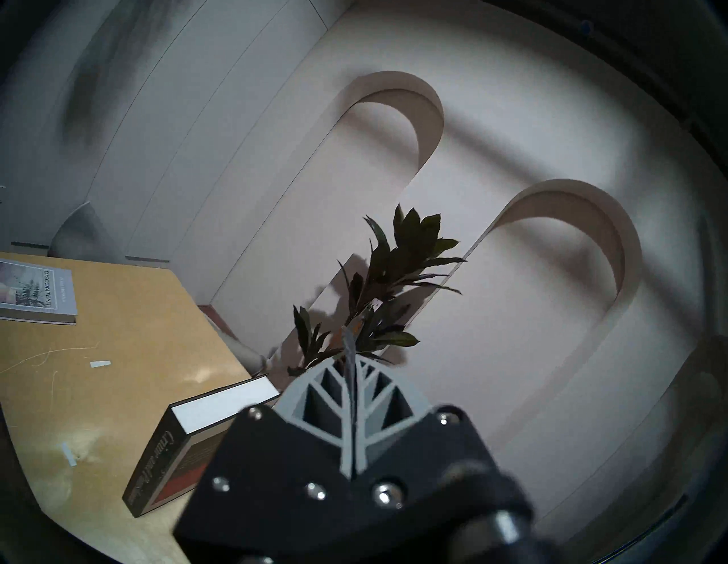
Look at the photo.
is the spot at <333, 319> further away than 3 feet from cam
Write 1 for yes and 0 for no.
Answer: 1
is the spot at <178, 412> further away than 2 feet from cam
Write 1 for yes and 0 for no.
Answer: 0
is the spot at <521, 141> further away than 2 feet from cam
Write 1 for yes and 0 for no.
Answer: 1
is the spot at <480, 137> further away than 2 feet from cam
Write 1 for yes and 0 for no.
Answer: 1
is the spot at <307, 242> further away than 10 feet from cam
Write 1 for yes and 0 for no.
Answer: 0
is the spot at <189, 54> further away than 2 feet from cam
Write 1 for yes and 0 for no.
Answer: 1
